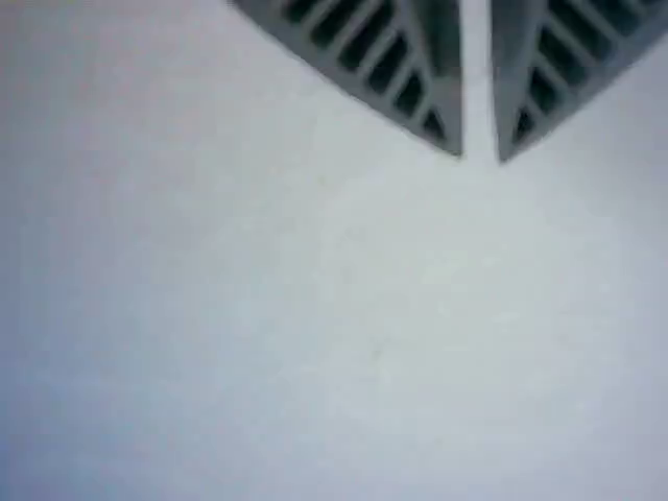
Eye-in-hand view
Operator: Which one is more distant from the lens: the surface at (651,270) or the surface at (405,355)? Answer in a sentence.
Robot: Between the surface at (651,270) and the surface at (405,355), the greater distance from the camera belongs to the surface at (651,270).
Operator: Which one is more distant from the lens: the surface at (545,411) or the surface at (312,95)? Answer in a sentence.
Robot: Between the surface at (545,411) and the surface at (312,95), the greater distance from the camera belongs to the surface at (312,95).
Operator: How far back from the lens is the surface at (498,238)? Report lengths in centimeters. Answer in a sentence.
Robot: The distance from the camera to the surface at (498,238) is 19.5 centimetres.
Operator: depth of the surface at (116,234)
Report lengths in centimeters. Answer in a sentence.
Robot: In camera coordinates, the surface at (116,234) has a depth of 17.1 centimetres.
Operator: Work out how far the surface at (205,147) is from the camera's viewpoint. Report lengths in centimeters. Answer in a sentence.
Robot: Along the camera's viewing axis, the surface at (205,147) is 18.9 centimetres out.
